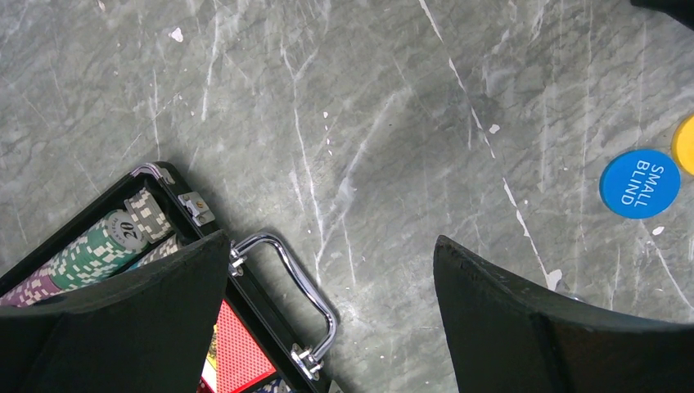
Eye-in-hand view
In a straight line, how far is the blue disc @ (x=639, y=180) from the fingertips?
about 9.5 inches
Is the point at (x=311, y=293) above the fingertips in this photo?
no
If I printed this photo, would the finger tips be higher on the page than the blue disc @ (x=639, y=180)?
no
